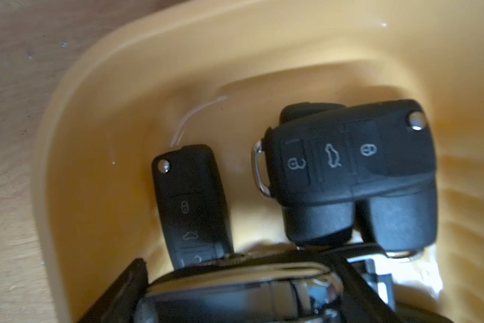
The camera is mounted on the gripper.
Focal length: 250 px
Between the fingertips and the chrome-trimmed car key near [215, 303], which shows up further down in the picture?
the chrome-trimmed car key near [215, 303]

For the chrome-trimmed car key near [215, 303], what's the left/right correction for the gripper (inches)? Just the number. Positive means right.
-0.2

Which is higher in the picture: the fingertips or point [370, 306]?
the fingertips

